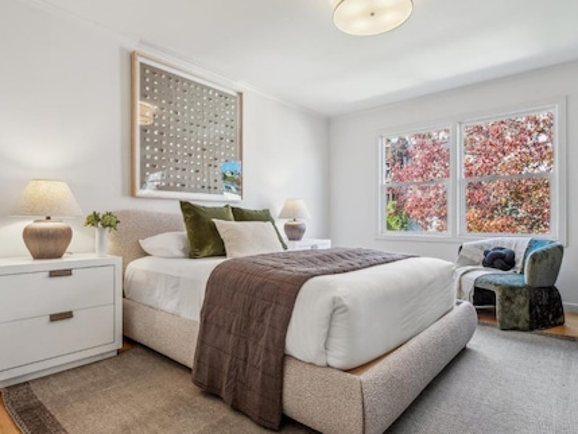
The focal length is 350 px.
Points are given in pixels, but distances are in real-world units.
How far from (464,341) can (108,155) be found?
2.99 meters

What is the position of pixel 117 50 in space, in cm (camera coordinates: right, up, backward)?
(-142, 137, -289)

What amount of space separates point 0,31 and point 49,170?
93 cm

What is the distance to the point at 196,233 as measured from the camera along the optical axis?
109 inches

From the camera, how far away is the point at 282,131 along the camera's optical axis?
4477 mm

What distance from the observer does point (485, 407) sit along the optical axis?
170cm

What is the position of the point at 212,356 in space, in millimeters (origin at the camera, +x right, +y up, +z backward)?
(-396, -716, -1753)

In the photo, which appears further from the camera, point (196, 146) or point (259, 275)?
point (196, 146)

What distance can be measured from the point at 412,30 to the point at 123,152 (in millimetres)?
2583

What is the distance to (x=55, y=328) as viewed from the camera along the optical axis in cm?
205

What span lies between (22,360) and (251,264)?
4.63 ft

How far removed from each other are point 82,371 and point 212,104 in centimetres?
262

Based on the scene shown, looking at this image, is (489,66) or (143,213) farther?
(489,66)

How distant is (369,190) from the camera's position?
488cm

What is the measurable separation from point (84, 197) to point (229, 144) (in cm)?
157

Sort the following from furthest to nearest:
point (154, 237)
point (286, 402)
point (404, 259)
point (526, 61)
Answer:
1. point (526, 61)
2. point (154, 237)
3. point (404, 259)
4. point (286, 402)

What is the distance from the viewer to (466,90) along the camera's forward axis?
4.07 metres

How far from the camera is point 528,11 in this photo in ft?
8.54

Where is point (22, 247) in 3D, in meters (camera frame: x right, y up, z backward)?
(-1.84, -0.21, -2.35)

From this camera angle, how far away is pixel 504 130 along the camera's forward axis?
392cm

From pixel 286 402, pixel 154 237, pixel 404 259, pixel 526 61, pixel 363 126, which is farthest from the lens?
pixel 363 126

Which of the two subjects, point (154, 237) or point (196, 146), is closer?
point (154, 237)

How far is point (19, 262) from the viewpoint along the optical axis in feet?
6.69
